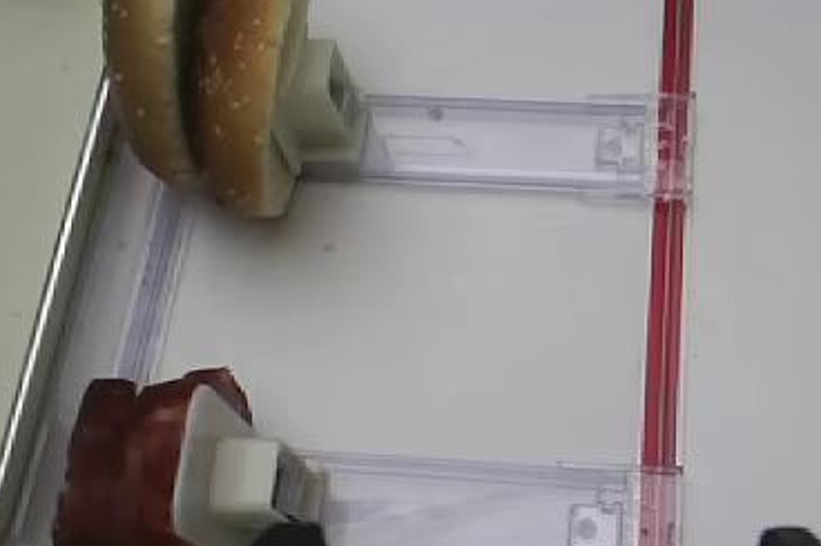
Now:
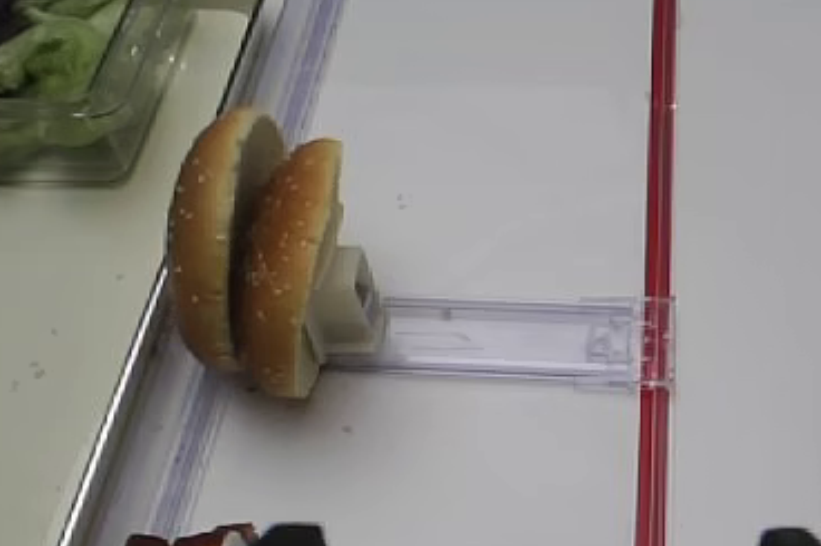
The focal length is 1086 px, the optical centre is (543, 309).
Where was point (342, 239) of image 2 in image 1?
[311, 30]
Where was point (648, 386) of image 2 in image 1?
[663, 199]
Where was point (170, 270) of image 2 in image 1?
[111, 75]
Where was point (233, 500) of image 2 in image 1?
[206, 334]
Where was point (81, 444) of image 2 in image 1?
[36, 268]
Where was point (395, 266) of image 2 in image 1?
[376, 55]
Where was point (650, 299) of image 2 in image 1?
[667, 96]
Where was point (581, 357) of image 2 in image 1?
[588, 165]
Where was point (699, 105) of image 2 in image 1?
out of view
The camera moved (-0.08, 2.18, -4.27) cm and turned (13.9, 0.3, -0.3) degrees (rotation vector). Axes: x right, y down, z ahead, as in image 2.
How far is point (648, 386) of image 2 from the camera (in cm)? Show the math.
Match in image 1: (663, 199)
Lens distortion: small
Corrected for the turn = (663, 199) rotated by (-13.9, -0.3, 0.3) degrees = (658, 464)
Parallax in y = 464 - 386 = 78 px
Pixels from centre = 464 - 309 = 155 px
Depth = (focal length * move down - pixels from centre * move ahead) / parallax = (1086 * 2.18 - 155 * (-4.27)) / 78 = (2367.48 - (-661.85)) / 78 = 3029.33 / 78 = 38.8 cm
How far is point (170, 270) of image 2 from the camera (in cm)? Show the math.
Match in image 1: (111, 75)
Lens distortion: small
Corrected for the turn = (111, 75) rotated by (-13.9, -0.3, 0.3) degrees = (115, 340)
Parallax in y = 340 - 270 = 70 px
Pixels from centre = 340 - 309 = 31 px
Depth = (focal length * move down - pixels from centre * move ahead) / parallax = (1086 * 2.18 - 31 * (-4.27)) / 70 = (2367.48 - (-132.37)) / 70 = 2499.85 / 70 = 35.7 cm
